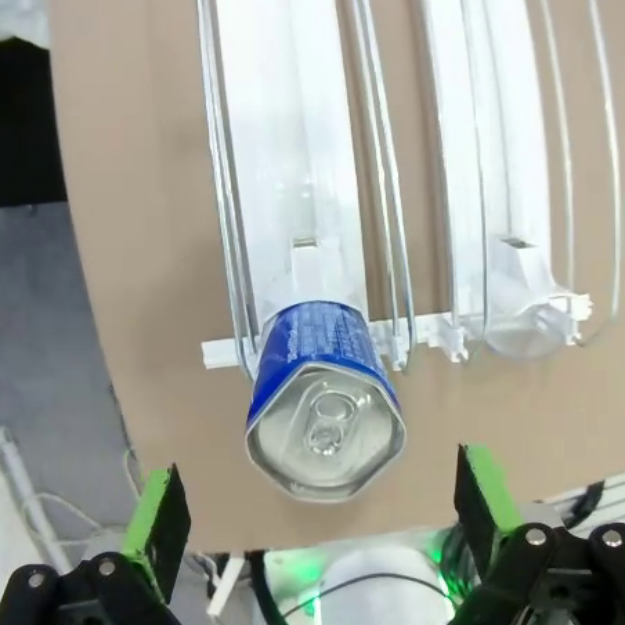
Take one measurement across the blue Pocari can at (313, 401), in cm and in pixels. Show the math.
True span ≈ 4.7 cm
Endpoints: (252, 401), (397, 401)
Span in the image = 397 − 252 = 145 px
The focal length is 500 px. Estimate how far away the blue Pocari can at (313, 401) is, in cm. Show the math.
Distance from the camera = focal length × true span / span in the image = 500 × 4.7 / 145 = 16.2 cm
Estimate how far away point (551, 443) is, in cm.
32.9
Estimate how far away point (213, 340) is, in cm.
29.3
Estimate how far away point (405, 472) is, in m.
0.33
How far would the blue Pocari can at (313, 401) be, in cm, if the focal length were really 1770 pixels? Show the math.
Distance from the camera = focal length × true span / span in the image = 1770 × 4.7 / 145 = 57.4 cm
